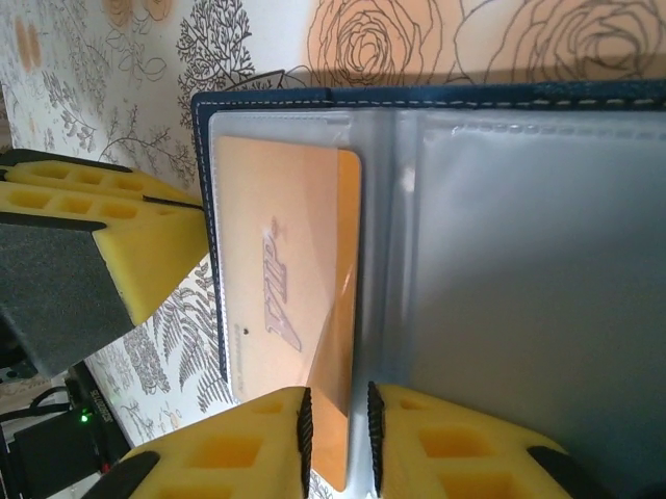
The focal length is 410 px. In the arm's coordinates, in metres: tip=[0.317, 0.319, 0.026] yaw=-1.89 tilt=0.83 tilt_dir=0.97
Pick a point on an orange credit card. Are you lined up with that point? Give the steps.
Orange credit card: at (285, 260)
Going straight down, the gripper lands at: (352, 396)
Error right in the picture ≈ -0.023 m
Error up in the picture ≈ 0.029 m
Picture right, in the arm's axes = (cos(yaw), sin(yaw)) = (cos(-1.89), sin(-1.89)) = (-0.314, -0.949)
Picture up, in the arm's axes = (-sin(yaw), cos(yaw)) = (0.949, -0.314)
Move = error right × picture right + error up × picture up = -0.023 × (-0.314, -0.949) + 0.029 × (0.949, -0.314) = (0.035, 0.013) m
Goal = tip + move = (0.317, 0.319) + (0.035, 0.013) = (0.352, 0.332) m
Distance to move = √(0.035² + 0.013²) = 0.037 m
Lined up (within 0.02 m)? 0.037 ≥ 0.02, so no
